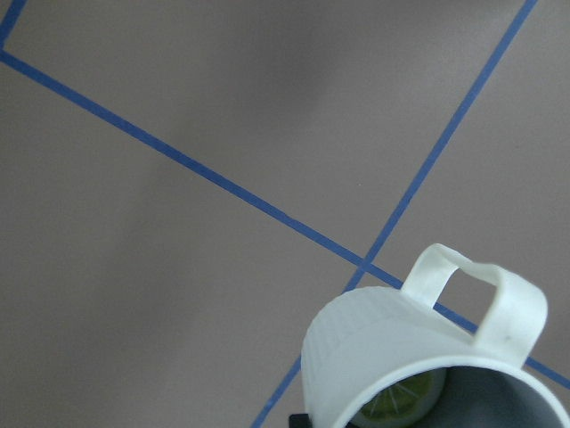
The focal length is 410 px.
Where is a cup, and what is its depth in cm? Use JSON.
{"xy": [392, 352], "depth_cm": 15.0}
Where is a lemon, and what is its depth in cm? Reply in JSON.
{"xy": [403, 403], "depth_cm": 21.8}
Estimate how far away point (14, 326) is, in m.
0.406
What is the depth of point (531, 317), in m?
0.156
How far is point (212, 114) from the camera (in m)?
0.388
